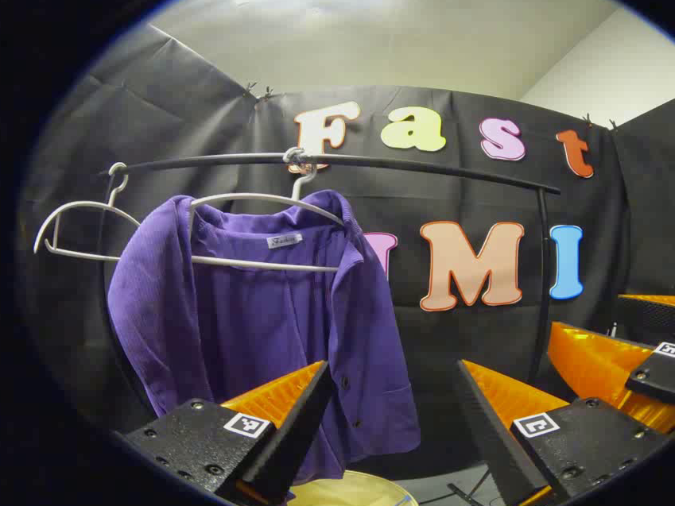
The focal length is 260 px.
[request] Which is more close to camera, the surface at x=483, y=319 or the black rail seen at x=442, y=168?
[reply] the black rail seen at x=442, y=168
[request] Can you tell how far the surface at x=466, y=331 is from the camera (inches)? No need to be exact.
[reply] 25 inches
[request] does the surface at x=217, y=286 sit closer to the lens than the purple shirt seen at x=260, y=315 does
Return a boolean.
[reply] true
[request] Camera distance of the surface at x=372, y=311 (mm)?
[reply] 417 millimeters
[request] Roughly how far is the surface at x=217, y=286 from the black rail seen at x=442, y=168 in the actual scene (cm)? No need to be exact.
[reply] 35 centimeters
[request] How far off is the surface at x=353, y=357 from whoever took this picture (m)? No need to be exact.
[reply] 0.39 meters
